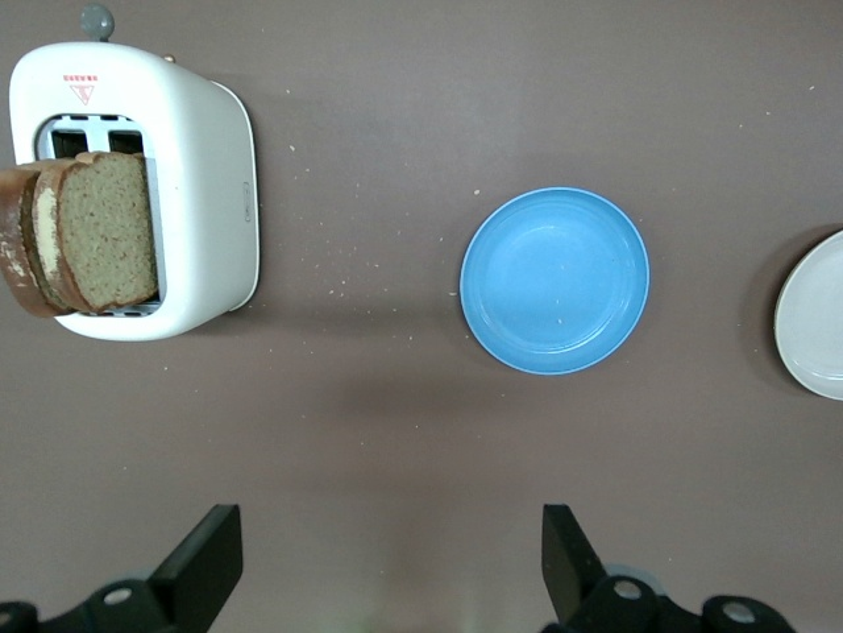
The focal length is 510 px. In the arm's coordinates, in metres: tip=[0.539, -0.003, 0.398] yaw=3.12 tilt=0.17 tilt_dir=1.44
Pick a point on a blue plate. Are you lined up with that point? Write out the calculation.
Blue plate: pixel (553, 280)
Where the gripper would land: (423, 282)
Error right in the image ~ 0.141 m
Error up in the image ~ 0.002 m
Image right, in the arm's axes = (cos(yaw), sin(yaw)) = (cos(3.12), sin(3.12)) = (-1.000, 0.022)
Image up, in the arm's axes = (-sin(yaw), cos(yaw)) = (-0.022, -1.000)
Move = error right * image right + error up * image up = 0.141 * (-1.000, 0.022) + 0.002 * (-0.022, -1.000) = (-0.141, 0.001) m
New position = tip + move = (0.539, -0.003) + (-0.141, 0.001) = (0.398, -0.002) m
Distance to move = sqrt((-0.141)**2 + 0.001**2) = 0.141 m
Lined up (within 0.02 m)? 0.141 >= 0.02, so no
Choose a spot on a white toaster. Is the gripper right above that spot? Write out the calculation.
White toaster: pixel (212, 173)
Where the gripper would land: (423, 282)
Error right in the image ~ -0.169 m
Error up in the image ~ 0.116 m
Image right, in the arm's axes = (cos(yaw), sin(yaw)) = (cos(3.12), sin(3.12)) = (-1.000, 0.022)
Image up, in the arm's axes = (-sin(yaw), cos(yaw)) = (-0.022, -1.000)
Move = error right * image right + error up * image up = -0.169 * (-1.000, 0.022) + 0.116 * (-0.022, -1.000) = (0.166, -0.120) m
New position = tip + move = (0.539, -0.003) + (0.166, -0.120) = (0.705, -0.123) m
Distance to move = sqrt(0.166**2 + (-0.120)**2) = 0.205 m
Lined up (within 0.02 m)? 0.205 >= 0.02, so no
